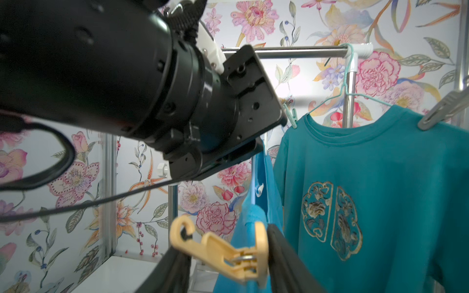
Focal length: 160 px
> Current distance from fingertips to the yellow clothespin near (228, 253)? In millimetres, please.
Around 10 millimetres.
